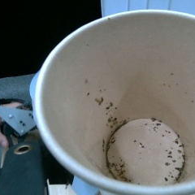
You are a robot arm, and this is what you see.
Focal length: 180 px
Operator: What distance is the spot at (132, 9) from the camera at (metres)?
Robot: 0.246 metres
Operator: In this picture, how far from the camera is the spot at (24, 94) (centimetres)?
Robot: 164.2 centimetres
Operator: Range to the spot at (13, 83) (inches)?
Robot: 69.6 inches
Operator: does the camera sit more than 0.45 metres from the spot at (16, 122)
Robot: no
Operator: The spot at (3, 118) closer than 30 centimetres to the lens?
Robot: no
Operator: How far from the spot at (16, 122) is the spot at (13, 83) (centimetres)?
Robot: 154.7 centimetres
